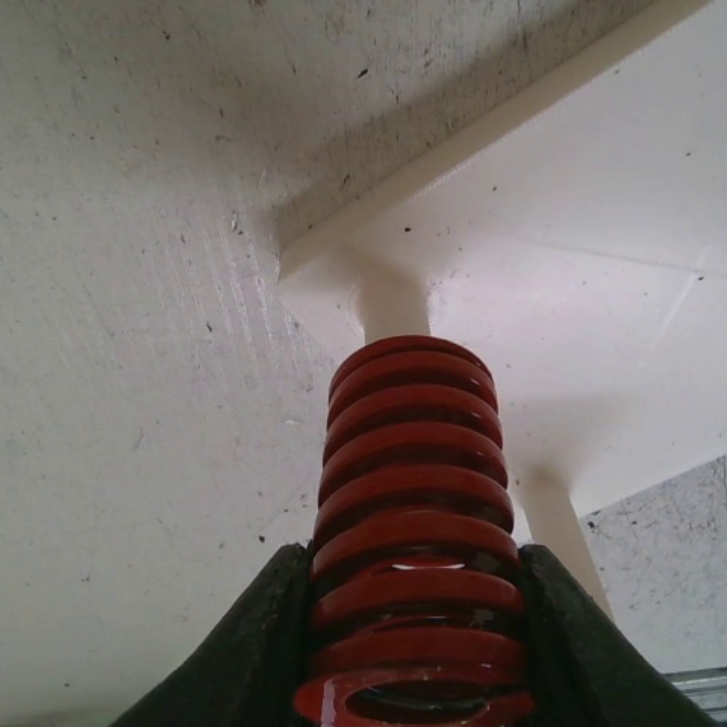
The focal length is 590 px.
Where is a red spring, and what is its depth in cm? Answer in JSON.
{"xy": [418, 612], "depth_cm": 7.2}
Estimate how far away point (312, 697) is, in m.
0.073
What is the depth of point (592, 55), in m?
0.108
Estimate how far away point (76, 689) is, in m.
0.256
